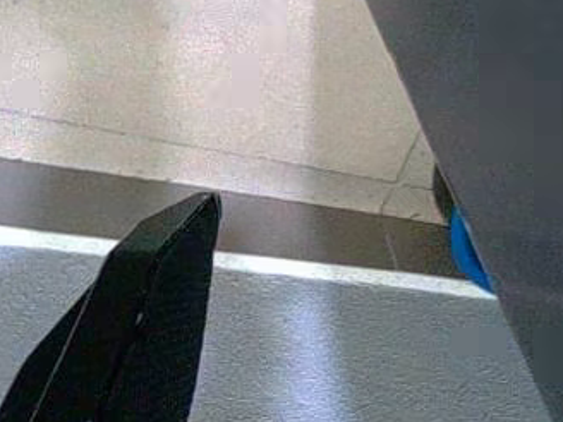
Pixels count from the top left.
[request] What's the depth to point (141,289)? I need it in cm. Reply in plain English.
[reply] From the lens, point (141,289) is about 8.5 cm away.
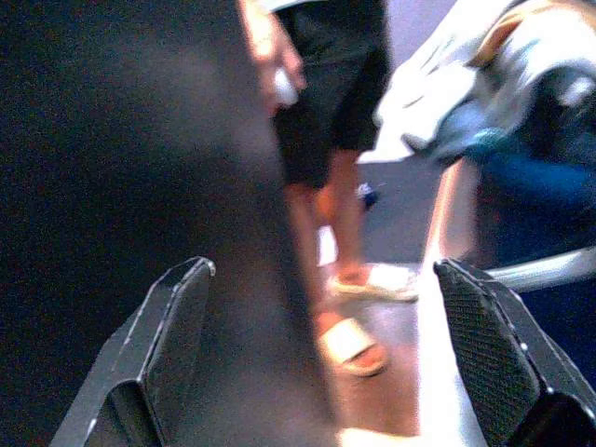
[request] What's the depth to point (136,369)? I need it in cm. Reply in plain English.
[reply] From the lens, point (136,369) is about 6.5 cm away.
